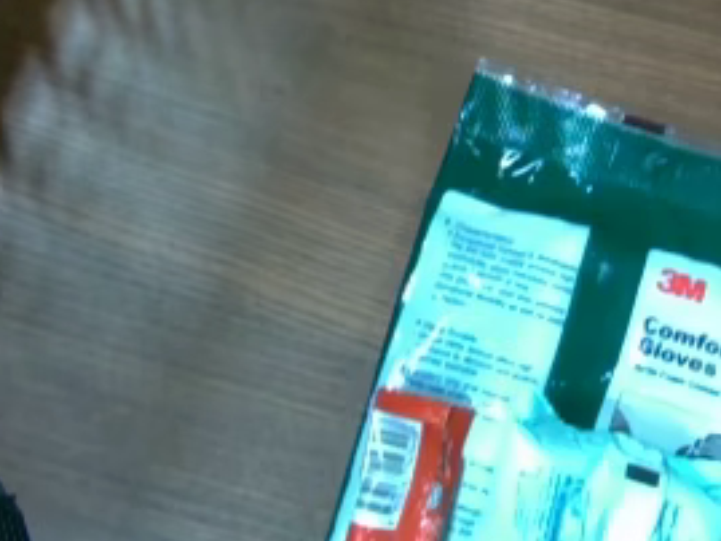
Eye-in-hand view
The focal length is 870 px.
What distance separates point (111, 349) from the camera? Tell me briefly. Seen from the camera, point (111, 349) lies at a depth of 31.1 cm.
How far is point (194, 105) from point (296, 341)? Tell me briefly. The estimated distance from point (296, 341) to point (194, 105) is 9.1 cm.
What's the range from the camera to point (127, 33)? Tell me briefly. Point (127, 33) sits 32.6 cm from the camera.
